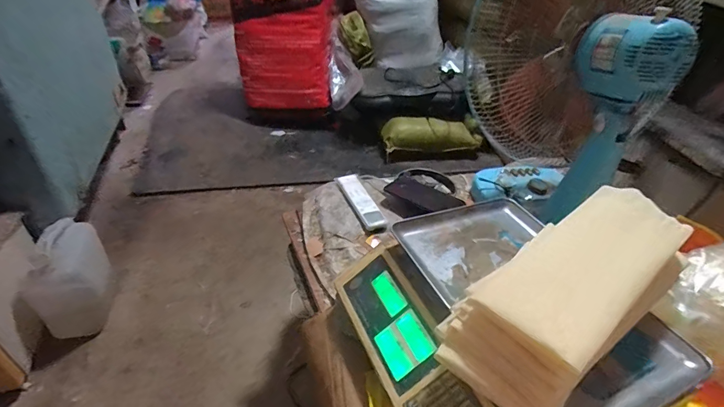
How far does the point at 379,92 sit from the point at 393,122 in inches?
5.85

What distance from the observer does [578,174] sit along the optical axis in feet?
2.152

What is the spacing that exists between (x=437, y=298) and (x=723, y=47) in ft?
4.487

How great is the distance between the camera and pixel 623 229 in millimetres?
424

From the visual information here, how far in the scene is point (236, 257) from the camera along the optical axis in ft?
4.254

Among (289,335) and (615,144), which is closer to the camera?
(615,144)

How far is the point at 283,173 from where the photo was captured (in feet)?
5.569

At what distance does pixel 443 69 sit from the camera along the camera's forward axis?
183.5 centimetres

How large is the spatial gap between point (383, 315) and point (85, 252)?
0.769 m

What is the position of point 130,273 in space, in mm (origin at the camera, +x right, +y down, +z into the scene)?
(-697, 211, 1187)

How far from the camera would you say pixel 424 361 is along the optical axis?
1.513 ft

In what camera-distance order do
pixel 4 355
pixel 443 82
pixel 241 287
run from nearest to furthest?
pixel 4 355, pixel 241 287, pixel 443 82

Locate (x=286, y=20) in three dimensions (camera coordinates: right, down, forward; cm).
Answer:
(-33.5, -81.5, 175.3)

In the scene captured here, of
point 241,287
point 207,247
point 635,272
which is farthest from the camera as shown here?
point 207,247

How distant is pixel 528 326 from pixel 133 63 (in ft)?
8.306

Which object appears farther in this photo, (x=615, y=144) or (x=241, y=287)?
(x=241, y=287)

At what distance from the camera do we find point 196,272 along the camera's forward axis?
4.035 feet

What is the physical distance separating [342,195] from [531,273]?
49.0 cm

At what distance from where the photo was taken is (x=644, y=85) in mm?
560

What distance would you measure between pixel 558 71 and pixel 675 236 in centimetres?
37.9

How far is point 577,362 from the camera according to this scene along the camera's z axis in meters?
0.324

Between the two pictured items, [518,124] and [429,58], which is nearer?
[518,124]

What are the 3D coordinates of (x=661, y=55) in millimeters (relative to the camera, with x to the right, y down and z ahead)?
(403, -199, 529)
